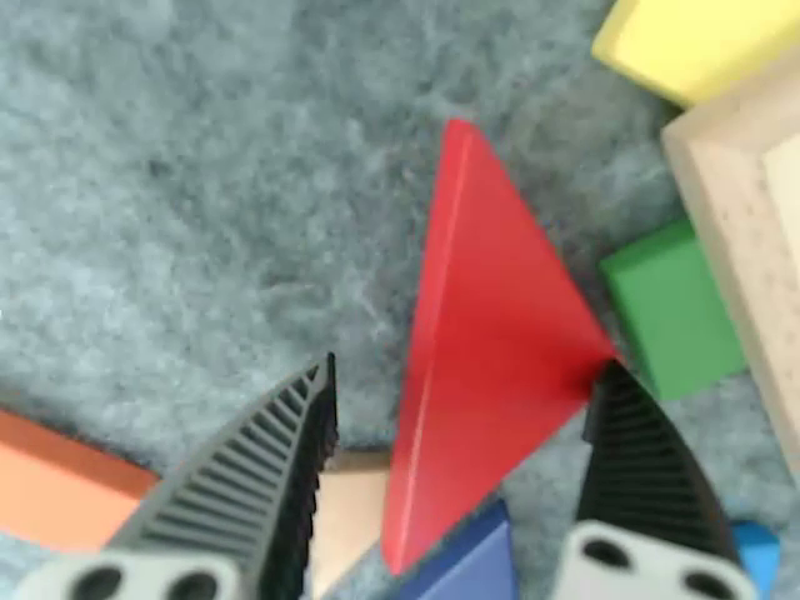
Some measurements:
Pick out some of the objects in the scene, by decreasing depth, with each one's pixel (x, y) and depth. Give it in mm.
- dark blue block: [759, 549]; 138 mm
- dark blue block: [475, 563]; 134 mm
- natural wooden block: [348, 518]; 127 mm
- orange block: [58, 493]; 119 mm
- green block: [670, 306]; 109 mm
- yellow block: [688, 53]; 88 mm
- natural wooden block: [734, 158]; 86 mm

